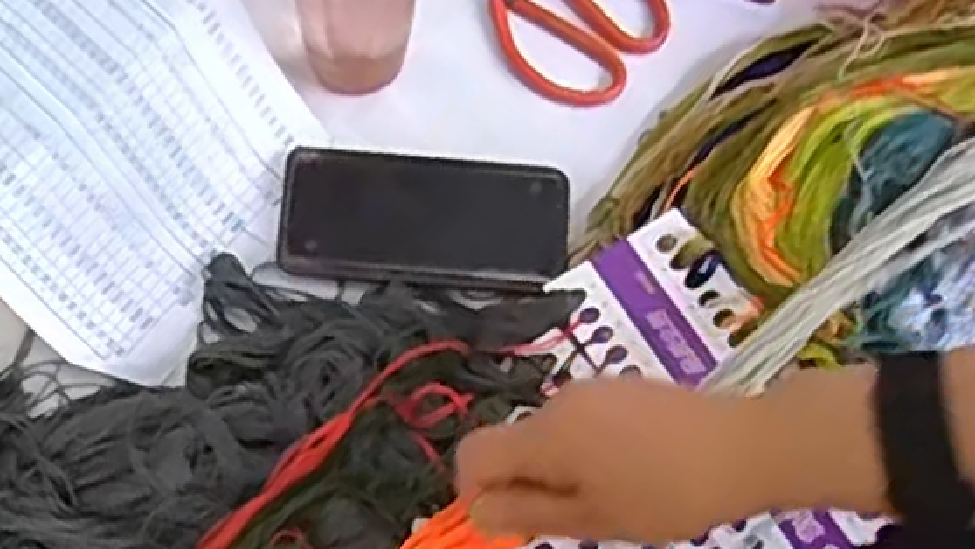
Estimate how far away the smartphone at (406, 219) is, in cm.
62.8
